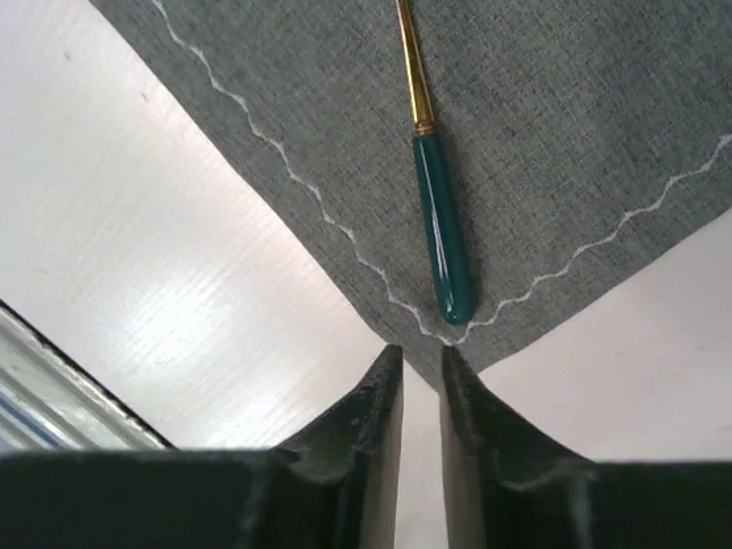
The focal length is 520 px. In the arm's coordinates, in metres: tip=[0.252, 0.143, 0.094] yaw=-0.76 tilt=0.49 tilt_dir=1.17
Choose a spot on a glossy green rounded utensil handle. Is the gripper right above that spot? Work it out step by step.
Glossy green rounded utensil handle: at (446, 247)
Going straight down, the gripper lands at: (453, 262)
Offset right in the image ≈ -0.003 m
Offset up in the image ≈ 0.006 m
Image right, in the arm's axes = (cos(yaw), sin(yaw)) = (cos(-0.76), sin(-0.76)) = (0.725, -0.689)
Image up, in the arm's axes = (-sin(yaw), cos(yaw)) = (0.689, 0.725)
Move = offset right × image right + offset up × image up = -0.003 × (0.725, -0.689) + 0.006 × (0.689, 0.725) = (0.002, 0.006) m
Target = tip + move = (0.252, 0.143) + (0.002, 0.006) = (0.254, 0.149) m
Distance to move = √(0.002² + 0.006²) = 0.006 m
Lined up (within 0.02 m)? 0.006 < 0.02, so yes
